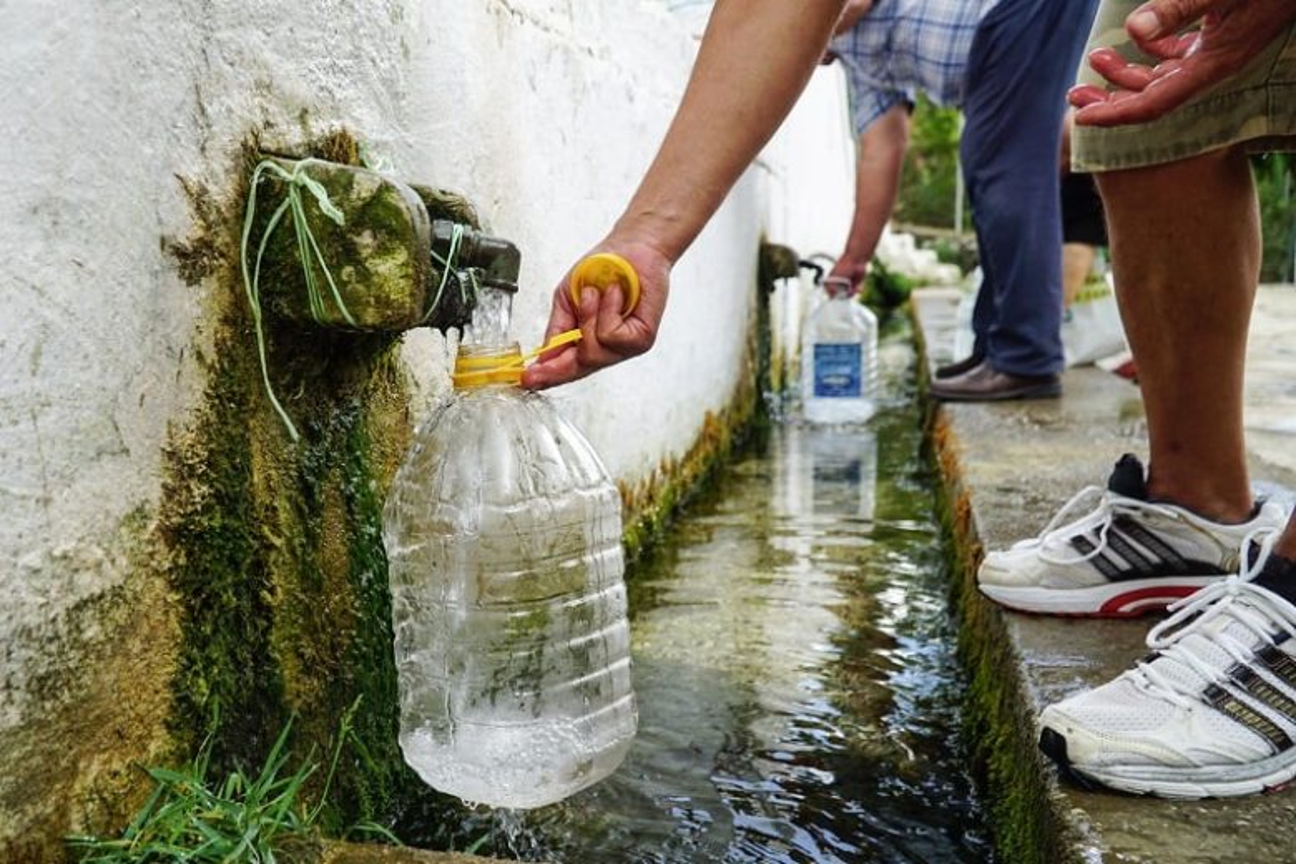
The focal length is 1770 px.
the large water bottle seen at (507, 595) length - 35 cm
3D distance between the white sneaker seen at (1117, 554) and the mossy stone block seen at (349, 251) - 68 cm
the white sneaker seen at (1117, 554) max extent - 26 cm
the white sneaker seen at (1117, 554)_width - 13 cm
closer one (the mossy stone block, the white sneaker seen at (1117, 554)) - the mossy stone block
